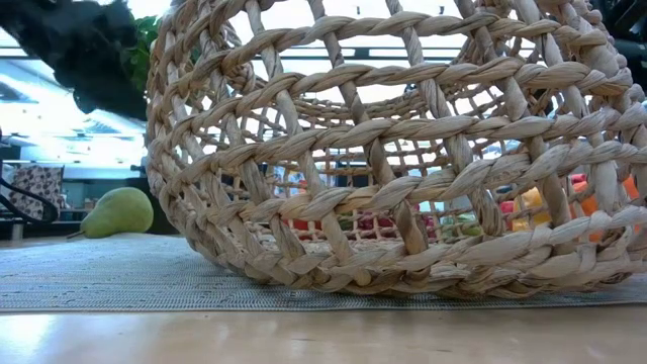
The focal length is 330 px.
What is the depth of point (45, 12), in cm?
35.4
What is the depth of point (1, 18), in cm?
34.7
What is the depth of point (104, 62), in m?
0.36
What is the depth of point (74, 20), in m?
0.31
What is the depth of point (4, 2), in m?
0.34
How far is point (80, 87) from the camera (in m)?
0.40
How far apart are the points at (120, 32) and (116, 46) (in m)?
0.06
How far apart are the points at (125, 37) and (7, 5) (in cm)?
10.9
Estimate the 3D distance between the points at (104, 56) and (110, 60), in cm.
1.3
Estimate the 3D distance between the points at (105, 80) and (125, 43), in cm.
9.1
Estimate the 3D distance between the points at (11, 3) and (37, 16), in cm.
2.4
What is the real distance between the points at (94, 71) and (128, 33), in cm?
8.4
